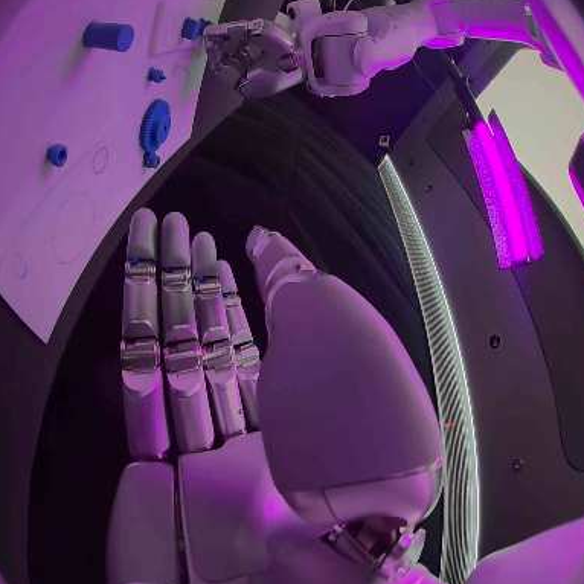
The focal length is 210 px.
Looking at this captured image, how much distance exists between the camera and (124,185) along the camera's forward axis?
20.2cm

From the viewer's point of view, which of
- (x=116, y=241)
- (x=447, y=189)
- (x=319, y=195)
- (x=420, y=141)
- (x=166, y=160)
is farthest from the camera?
(x=420, y=141)

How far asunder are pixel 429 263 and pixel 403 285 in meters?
0.468

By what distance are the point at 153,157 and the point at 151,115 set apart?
5.5 centimetres

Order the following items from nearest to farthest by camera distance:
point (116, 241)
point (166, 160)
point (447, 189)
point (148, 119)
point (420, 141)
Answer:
1. point (148, 119)
2. point (116, 241)
3. point (166, 160)
4. point (447, 189)
5. point (420, 141)

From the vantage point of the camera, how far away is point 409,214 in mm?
2199

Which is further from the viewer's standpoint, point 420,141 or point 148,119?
point 420,141

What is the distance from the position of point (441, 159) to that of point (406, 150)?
2.449ft

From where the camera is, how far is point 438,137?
1.872 metres

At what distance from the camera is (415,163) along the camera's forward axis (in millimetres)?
2222

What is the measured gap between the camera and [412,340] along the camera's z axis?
140.1 centimetres

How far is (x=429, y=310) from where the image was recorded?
168.6 cm

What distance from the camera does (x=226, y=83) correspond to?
415 millimetres

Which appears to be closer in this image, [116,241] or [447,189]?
[116,241]

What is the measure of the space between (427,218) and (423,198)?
248 millimetres

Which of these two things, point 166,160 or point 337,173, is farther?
point 337,173

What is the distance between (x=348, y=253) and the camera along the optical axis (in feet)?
3.958

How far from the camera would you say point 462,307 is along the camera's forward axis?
1.364 metres

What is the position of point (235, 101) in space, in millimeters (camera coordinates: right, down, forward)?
(-186, -528, 577)

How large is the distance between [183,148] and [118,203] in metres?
0.235

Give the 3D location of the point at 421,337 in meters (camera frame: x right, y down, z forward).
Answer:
(1.125, 0.301, 1.555)

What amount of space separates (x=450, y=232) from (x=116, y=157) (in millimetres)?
2269

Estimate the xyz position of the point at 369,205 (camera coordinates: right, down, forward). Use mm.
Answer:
(776, -699, 1907)
